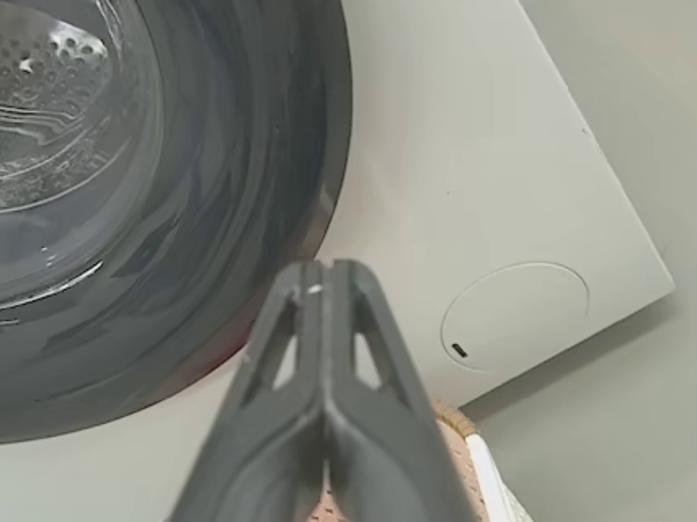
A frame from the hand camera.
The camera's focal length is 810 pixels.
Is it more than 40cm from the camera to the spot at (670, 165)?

yes

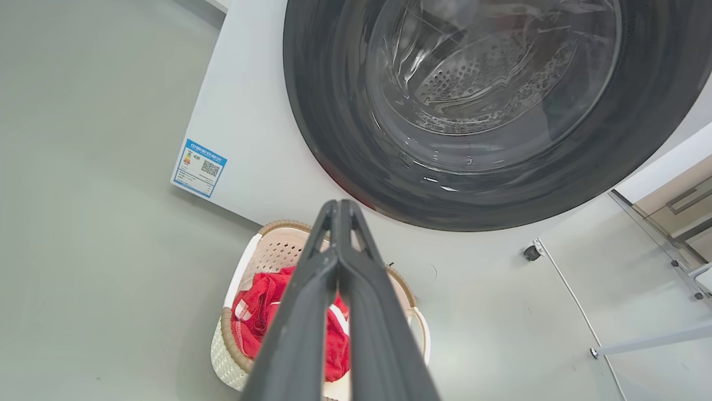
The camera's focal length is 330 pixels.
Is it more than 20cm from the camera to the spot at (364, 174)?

yes

